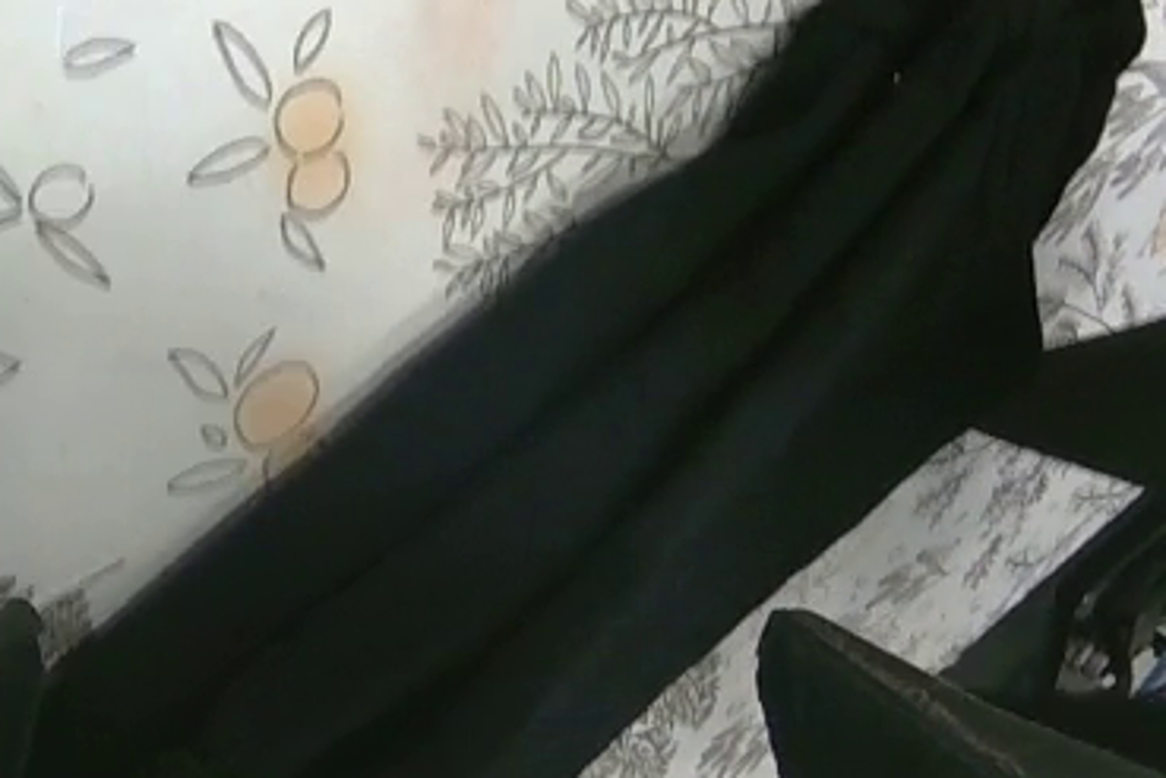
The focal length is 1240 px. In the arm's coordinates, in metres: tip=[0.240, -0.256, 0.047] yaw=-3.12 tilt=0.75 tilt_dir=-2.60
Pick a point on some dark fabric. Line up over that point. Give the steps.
Dark fabric: pixel (295, 751)
Where the gripper would land: (288, 552)
Error right in the image ≈ -0.007 m
Error up in the image ≈ -0.025 m
Image right, in the arm's axes = (cos(yaw), sin(yaw)) = (cos(-3.12), sin(-3.12)) = (-1.000, -0.022)
Image up, in the arm's axes = (-sin(yaw), cos(yaw)) = (0.022, -1.000)
Move = error right * image right + error up * image up = -0.007 * (-1.000, -0.022) + (-0.025) * (0.022, -1.000) = (0.006, 0.025) m
Goal = tip + move = (0.240, -0.256) + (0.006, 0.025) = (0.246, -0.231) m
Length of the move = sqrt(0.006^2 + 0.025^2) = 0.026 m
Lined up before the move (within 0.02 m)? 0.026 >= 0.02, so no
